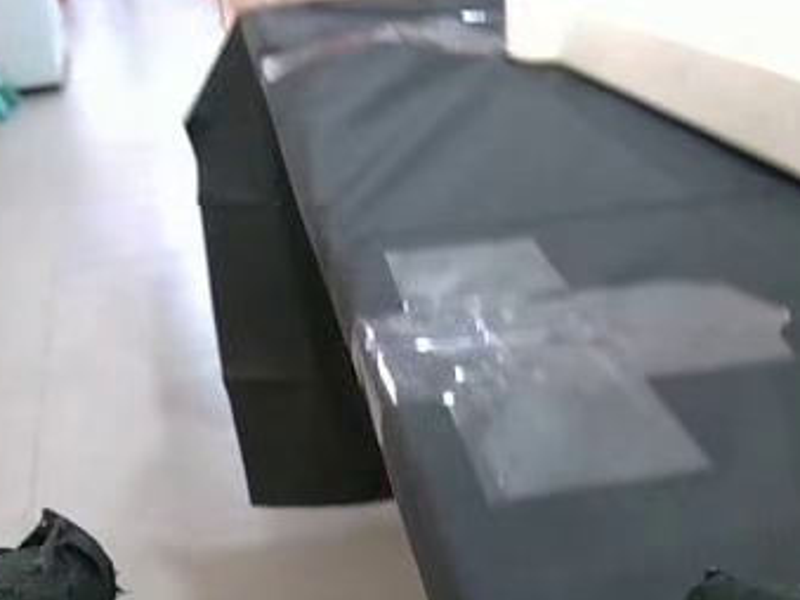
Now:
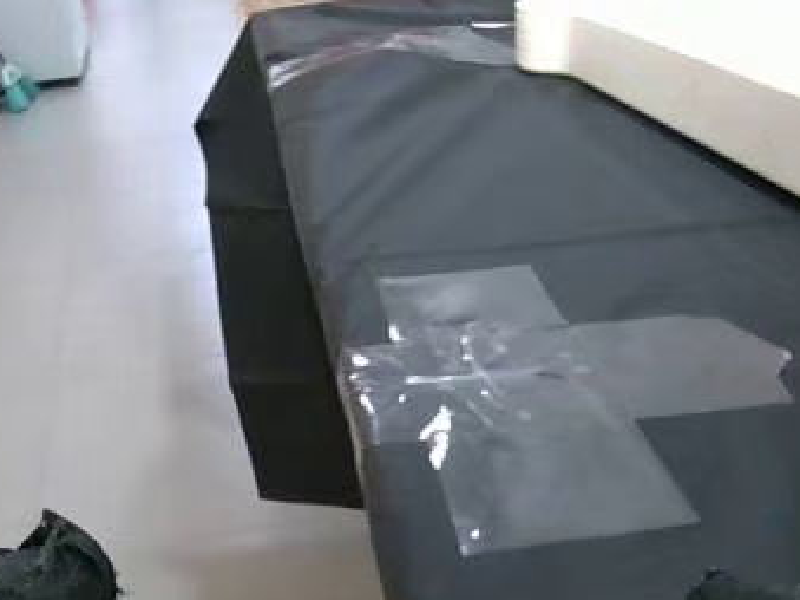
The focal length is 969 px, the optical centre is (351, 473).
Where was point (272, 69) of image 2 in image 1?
[265, 63]
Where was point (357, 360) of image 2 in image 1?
[371, 330]
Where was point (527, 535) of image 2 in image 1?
[548, 481]
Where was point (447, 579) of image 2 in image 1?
[474, 524]
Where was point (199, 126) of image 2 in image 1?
[190, 123]
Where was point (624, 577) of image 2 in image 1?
[643, 519]
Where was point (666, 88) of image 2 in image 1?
[656, 72]
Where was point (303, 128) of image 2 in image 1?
[301, 117]
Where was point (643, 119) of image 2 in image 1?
[633, 103]
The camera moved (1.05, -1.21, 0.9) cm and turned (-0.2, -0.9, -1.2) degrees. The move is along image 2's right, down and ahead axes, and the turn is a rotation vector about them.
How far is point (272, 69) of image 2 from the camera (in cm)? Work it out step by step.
In image 1: (265, 63)
Lens distortion: small
Without the rotation = (265, 63) rotated by (0.2, 0.9, 1.2) degrees = (289, 58)
Parallax in x = 289 - 272 = 17 px
Pixels from centre = 289 - 351 = -62 px
Depth = (focal length × move right - pixels from centre × move ahead) / parallax = (969 × 1.05 - (-62) × 0.9) / 17 = (1017.45 - (-55.8)) / 17 = 1073.25 / 17 = 63.1 cm
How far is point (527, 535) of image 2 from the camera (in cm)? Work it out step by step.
In image 1: (548, 481)
Lens distortion: small
Without the rotation = (548, 481) rotated by (0.2, 0.9, 1.2) degrees = (564, 482)
Parallax in y = 482 - 535 = -53 px
Pixels from centre = 482 - 473 = 9 px
Depth = (focal length × move down - pixels from centre × move ahead) / parallax = (969 × (-1.21) - 9 × 0.9) / (-53) = (-1172.49 - 8.1) / (-53) = -1180.59 / (-53) = 22.3 cm
